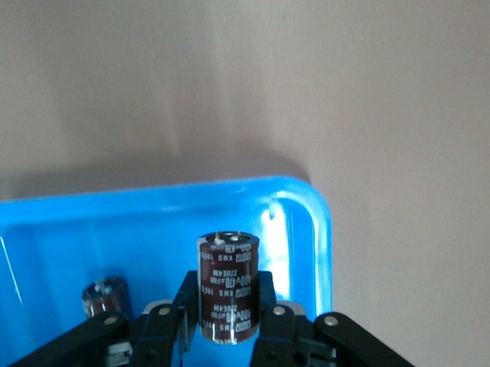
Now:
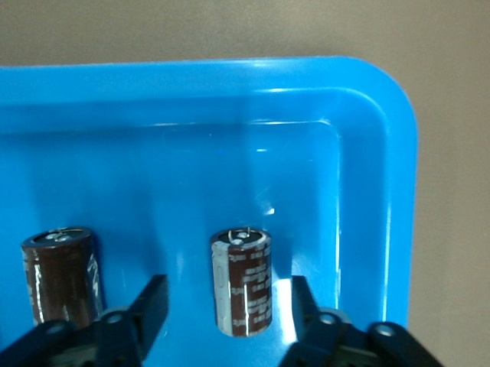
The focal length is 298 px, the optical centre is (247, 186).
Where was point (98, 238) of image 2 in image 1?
[127, 285]
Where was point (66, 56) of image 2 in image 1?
[97, 169]
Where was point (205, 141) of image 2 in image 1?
[195, 217]
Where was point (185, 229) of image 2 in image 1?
[185, 274]
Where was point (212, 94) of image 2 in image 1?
[196, 205]
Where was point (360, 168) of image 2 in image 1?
[299, 232]
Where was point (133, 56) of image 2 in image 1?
[142, 165]
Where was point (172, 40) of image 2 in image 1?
[167, 154]
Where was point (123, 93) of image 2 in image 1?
[140, 208]
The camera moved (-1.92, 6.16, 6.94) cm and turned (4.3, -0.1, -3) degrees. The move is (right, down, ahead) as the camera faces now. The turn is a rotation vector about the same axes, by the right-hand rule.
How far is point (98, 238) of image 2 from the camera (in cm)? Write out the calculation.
Same point in image 1: (127, 285)
Lens distortion: small
Without the rotation = (127, 285) rotated by (-4.3, 0.1, 3) degrees = (119, 304)
Parallax in y = 304 - 238 = 66 px
Pixels from centre = 304 - 186 = 118 px
Depth = (focal length * move down - pixels from centre * move ahead) / parallax = (298 * 6.16 - 118 * 6.94) / 66 = (1835.68 - 818.92) / 66 = 1016.76 / 66 = 15.4 cm
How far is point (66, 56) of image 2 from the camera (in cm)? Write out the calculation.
Same point in image 1: (97, 169)
Lens distortion: small
Without the rotation = (97, 169) rotated by (-4.3, 0.1, 3) degrees = (99, 184)
Parallax in y = 184 - 56 = 128 px
Pixels from centre = 184 - 186 = -2 px
Depth = (focal length * move down - pixels from centre * move ahead) / parallax = (298 * 6.16 - (-2) * 6.94) / 128 = (1835.68 - (-13.88)) / 128 = 1849.56 / 128 = 14.4 cm
